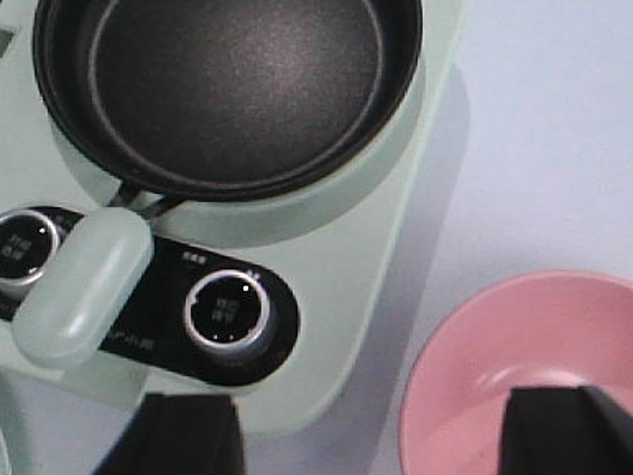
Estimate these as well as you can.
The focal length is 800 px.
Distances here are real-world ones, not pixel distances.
Prompt: Distance, the spot at pixel (191, 344) to the spot at pixel (566, 224)?
Response: roughly 0.192 metres

Prompt: Of the two, the spot at pixel (632, 336) and the spot at pixel (566, 224), which one is farther back?
Response: Probably the spot at pixel (566, 224).

Prompt: What distance separates the pink bowl at pixel (574, 332) from the camera?
Response: 0.330 metres or so.

